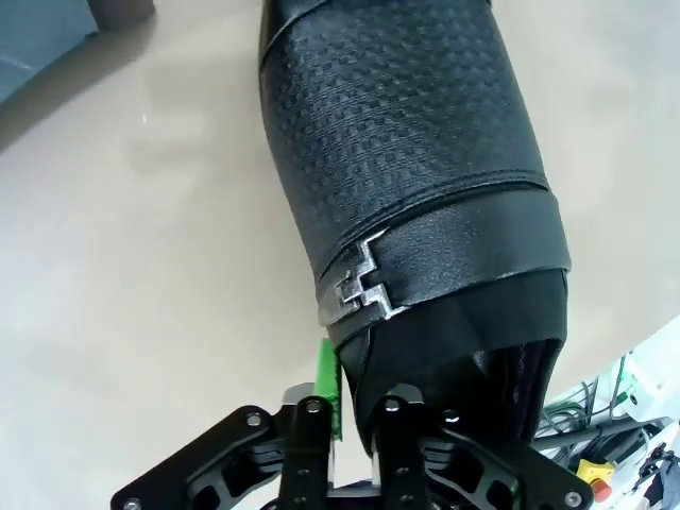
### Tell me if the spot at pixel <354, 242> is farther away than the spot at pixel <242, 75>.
no

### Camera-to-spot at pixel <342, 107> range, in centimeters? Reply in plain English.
The spot at pixel <342, 107> has a depth from the camera of 10.7 centimetres.

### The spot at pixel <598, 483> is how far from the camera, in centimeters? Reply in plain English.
The spot at pixel <598, 483> appears at a camera distance of 49.9 centimetres.

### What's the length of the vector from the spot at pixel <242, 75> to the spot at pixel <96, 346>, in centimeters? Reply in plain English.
The actual distance between the spot at pixel <242, 75> and the spot at pixel <96, 346> is close to 16.5 centimetres.

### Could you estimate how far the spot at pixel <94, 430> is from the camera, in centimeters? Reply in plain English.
The distance from the camera to the spot at pixel <94, 430> is 21.0 centimetres.

